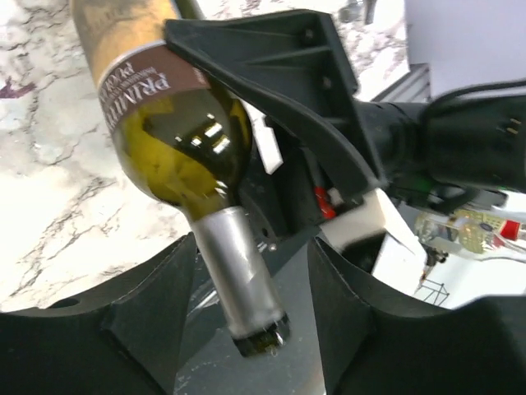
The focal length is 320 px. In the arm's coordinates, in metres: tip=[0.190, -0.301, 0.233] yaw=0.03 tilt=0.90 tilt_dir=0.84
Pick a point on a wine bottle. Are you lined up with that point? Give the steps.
Wine bottle: pixel (182, 132)
Going straight down, the gripper lands at: (242, 238)
Gap right in the image: about -0.017 m
Gap up in the image: about 0.050 m
Image right, in the arm's axes = (cos(yaw), sin(yaw)) = (cos(0.03), sin(0.03)) = (1.000, 0.030)
Image up, in the arm's axes = (-sin(yaw), cos(yaw)) = (-0.030, 1.000)
Move = gap right * image right + gap up * image up = -0.017 * (1.000, 0.030) + 0.050 * (-0.030, 1.000) = (-0.019, 0.049) m
New position = tip + move = (0.190, -0.301) + (-0.019, 0.049) = (0.171, -0.252) m
Distance to move = sqrt((-0.019)^2 + 0.049^2) = 0.053 m
Lined up (within 0.02 m)? 0.053 >= 0.02, so no
